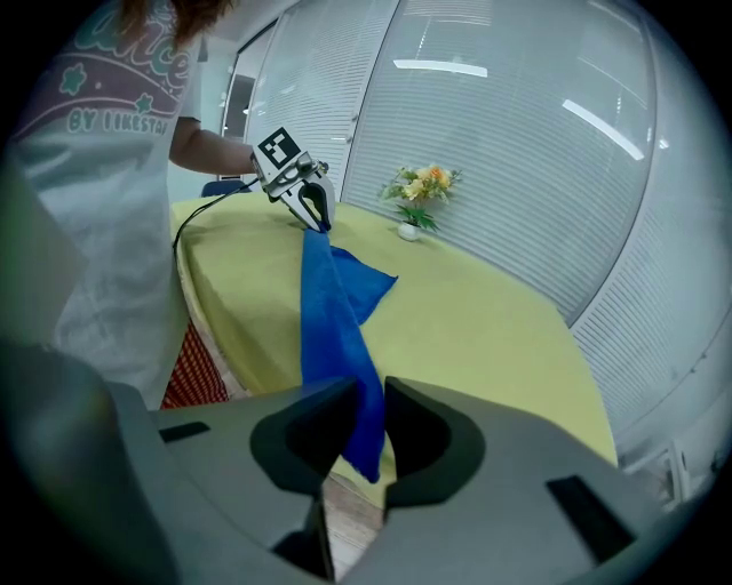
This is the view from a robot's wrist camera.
how far away is the surface at (378, 368) from the surface at (300, 329)
3 in.
Compare the depth of the surface at (474, 198) and the surface at (451, 379). Which is farther?
The surface at (474, 198).
Is the surface at (378, 368) at less than 7 in from the camera?
Yes.
what is distance of the surface at (510, 333) to the camera
9 in.
Does the camera see the surface at (296, 277) from a shorter distance than the surface at (399, 193)?
Yes.
Has the surface at (300, 329) got more than 9.3 in of space between it and the camera?
No.
How much distance lies between the surface at (474, 198) and the surface at (451, 379), point to point?
23 in.
